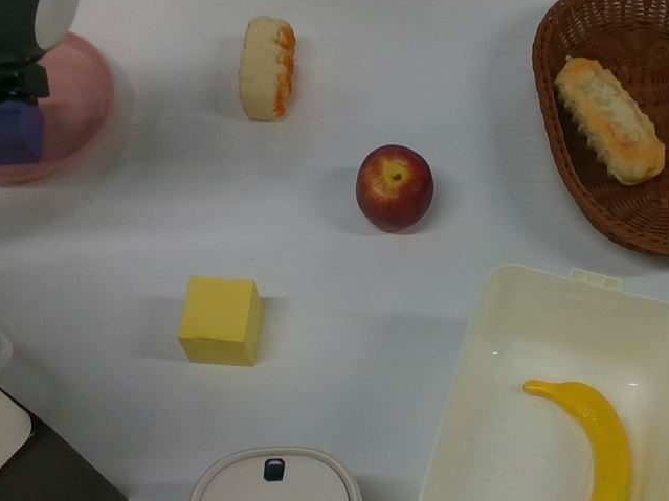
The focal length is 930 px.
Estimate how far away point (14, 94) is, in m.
0.856
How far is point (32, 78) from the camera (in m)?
0.838
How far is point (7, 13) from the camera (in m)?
0.614
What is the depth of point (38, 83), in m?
0.861
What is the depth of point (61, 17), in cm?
64.5
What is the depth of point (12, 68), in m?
0.813
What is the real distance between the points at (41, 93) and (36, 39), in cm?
23.2
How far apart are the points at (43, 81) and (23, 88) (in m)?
0.043
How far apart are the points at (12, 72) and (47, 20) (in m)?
0.207
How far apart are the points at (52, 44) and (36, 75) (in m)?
0.207
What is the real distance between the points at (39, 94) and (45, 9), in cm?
25.2
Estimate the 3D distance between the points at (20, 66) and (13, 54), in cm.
18.4
